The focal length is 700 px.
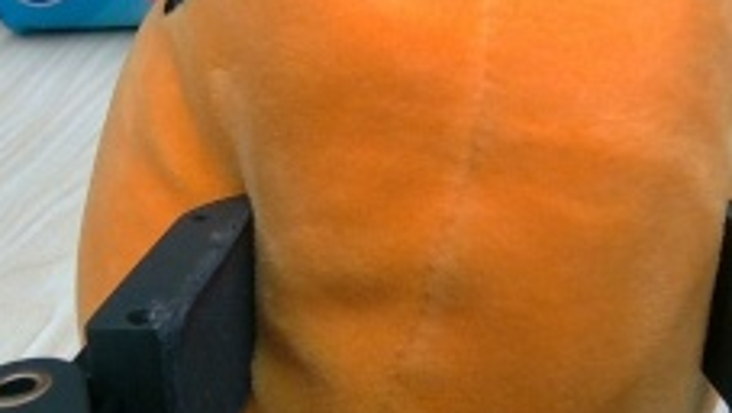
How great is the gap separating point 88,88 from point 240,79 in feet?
0.683

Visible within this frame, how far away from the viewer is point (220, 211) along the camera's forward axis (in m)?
0.085

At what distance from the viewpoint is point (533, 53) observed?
0.225ft

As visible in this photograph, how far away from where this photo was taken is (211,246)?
7.8 cm

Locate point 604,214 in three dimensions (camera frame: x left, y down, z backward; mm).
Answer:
(-25, 1, -70)

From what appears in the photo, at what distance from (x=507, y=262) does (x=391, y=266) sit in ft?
0.039

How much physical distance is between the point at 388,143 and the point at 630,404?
4.0 cm

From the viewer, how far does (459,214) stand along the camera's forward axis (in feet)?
0.231

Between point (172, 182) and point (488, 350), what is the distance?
47 mm

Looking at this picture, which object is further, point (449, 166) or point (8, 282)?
point (8, 282)

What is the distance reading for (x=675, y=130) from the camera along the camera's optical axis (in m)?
0.072

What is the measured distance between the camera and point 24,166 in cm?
24.0

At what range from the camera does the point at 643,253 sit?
0.073 meters

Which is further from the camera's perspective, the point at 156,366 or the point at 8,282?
the point at 8,282

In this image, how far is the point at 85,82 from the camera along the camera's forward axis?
26.9 centimetres

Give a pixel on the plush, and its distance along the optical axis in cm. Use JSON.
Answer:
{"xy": [475, 53], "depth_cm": 6.9}

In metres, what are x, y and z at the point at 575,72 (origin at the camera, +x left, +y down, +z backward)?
(-0.021, -0.013, -0.069)

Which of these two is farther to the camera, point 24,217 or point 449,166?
point 24,217
